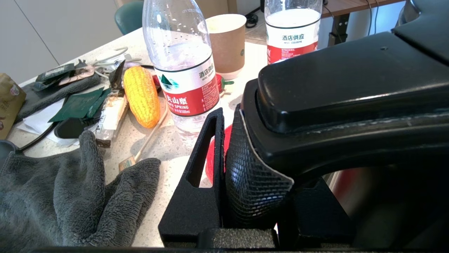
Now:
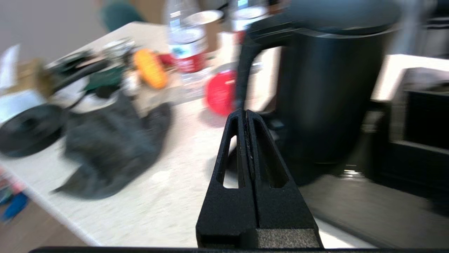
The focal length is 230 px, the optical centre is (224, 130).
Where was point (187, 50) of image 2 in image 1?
[181, 82]
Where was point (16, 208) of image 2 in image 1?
hidden
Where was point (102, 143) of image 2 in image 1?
[33, 230]
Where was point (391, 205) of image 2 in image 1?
out of view
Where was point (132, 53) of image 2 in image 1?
[123, 70]
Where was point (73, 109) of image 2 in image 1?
[29, 151]
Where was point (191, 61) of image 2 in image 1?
[185, 99]
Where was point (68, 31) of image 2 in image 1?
[91, 34]
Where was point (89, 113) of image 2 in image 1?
[44, 162]
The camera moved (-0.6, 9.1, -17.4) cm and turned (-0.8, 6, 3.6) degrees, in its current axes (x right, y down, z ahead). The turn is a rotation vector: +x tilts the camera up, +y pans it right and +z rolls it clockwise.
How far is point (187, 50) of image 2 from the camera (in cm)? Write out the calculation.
Same point in image 1: (181, 82)
Lens distortion: small
Without the rotation = (181, 82) rotated by (0.8, -6, -3.6) degrees = (152, 81)
Shift in x = 152 - 187 = -35 px
Pixels from centre = 152 - 224 = -72 px
Depth = (focal length * move right - pixels from centre * move ahead) / shift = (230 * (-0.6) - (-72) * (-17.4)) / (-35) = (-138 - 1252.8) / (-35) = -1390.8 / (-35) = 39.7 cm
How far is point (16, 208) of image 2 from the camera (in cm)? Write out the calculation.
Same point in image 1: hidden, so can't triangulate
Estimated depth: about 125.1 cm
